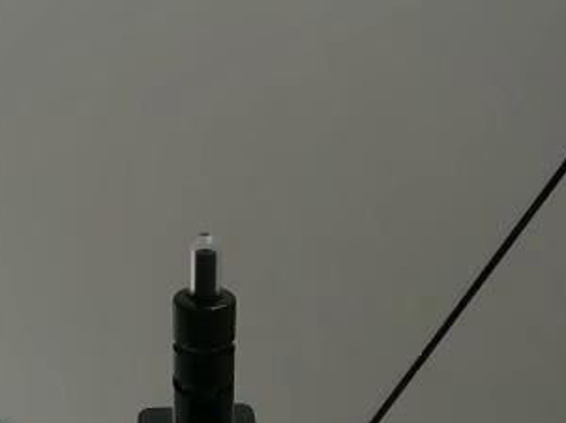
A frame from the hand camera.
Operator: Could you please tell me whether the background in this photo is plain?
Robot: Yes, the background is plain.
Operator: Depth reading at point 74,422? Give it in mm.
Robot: 450 millimeters
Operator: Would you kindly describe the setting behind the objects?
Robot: The setting is a plain, dimly lit grey surface with little detail.
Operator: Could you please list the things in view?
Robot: A dark cylindrical object with a clear tip, and a thin black line or rod.
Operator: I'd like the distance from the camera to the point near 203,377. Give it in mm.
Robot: 134 millimeters
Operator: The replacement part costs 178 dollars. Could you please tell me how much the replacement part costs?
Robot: The replacement part costs 178 dollars.
